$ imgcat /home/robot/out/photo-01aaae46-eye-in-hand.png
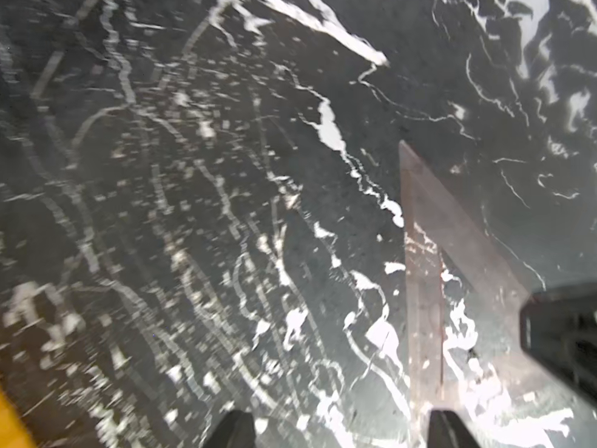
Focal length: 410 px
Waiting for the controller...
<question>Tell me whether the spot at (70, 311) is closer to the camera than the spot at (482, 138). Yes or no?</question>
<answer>No</answer>
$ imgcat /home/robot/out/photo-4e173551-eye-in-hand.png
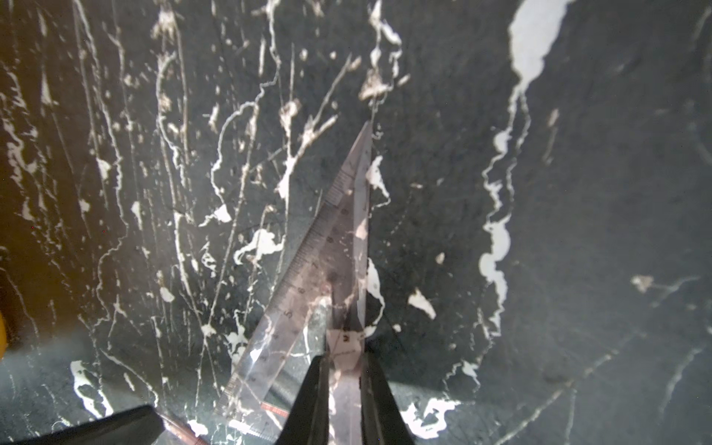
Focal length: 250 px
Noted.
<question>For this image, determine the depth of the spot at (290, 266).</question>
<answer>91 mm</answer>
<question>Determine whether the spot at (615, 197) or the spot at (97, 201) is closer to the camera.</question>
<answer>The spot at (615, 197)</answer>
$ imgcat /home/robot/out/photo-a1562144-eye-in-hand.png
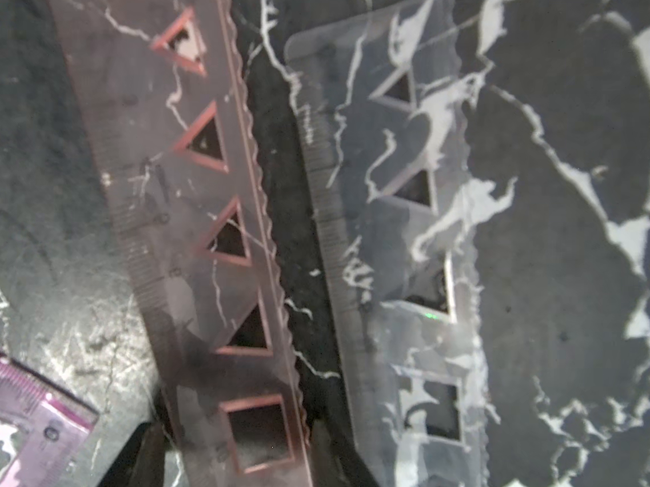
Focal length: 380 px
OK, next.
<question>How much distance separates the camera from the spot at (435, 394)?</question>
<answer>101 mm</answer>
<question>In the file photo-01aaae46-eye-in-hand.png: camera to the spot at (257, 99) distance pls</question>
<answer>228 mm</answer>
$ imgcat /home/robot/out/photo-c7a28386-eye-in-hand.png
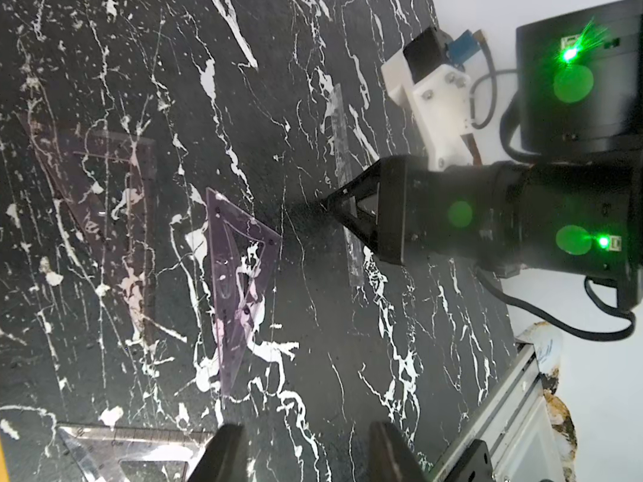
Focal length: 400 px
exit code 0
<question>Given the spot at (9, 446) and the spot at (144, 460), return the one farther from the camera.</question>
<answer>The spot at (144, 460)</answer>
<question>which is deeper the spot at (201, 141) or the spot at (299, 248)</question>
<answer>The spot at (299, 248)</answer>
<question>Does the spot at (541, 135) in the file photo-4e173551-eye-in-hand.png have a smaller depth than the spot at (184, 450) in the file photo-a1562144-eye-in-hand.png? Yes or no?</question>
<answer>Yes</answer>
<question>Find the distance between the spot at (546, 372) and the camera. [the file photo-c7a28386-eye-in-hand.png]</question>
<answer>591 mm</answer>
